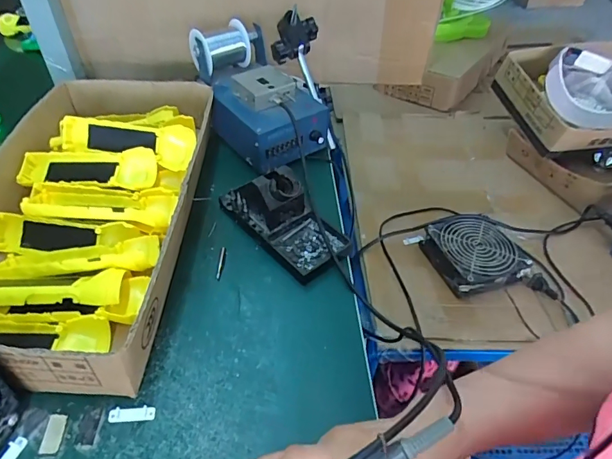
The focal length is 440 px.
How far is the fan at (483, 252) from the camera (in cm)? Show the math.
Endpoints: (427, 259), (532, 260)
Real size ≈ 16.4 cm
Size in the image = sqrt((532 - 427)^2 + (260 - 259)^2) = 105 px
Distance = focal length * real size / size in the image = 440 * 16.4 / 105 = 68.7 cm
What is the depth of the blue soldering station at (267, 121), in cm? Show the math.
Endpoints: (212, 118), (330, 118)
Real size ≈ 16.3 cm
Size in the image = 330 - 212 = 118 px
Distance = focal length * real size / size in the image = 440 * 16.3 / 118 = 60.8 cm
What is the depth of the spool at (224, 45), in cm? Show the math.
Endpoints: (190, 54), (250, 39)
Real size ≈ 9.0 cm
Size in the image = sqrt((250 - 190)^2 + (54 - 39)^2) = 62 px
Distance = focal length * real size / size in the image = 440 * 9.0 / 62 = 63.9 cm
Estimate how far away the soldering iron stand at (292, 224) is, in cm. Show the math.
Endpoints: (248, 182), (321, 273)
Real size ≈ 13.1 cm
Size in the image = sqrt((321 - 248)^2 + (273 - 182)^2) = 117 px
Distance = focal length * real size / size in the image = 440 * 13.1 / 117 = 49.3 cm
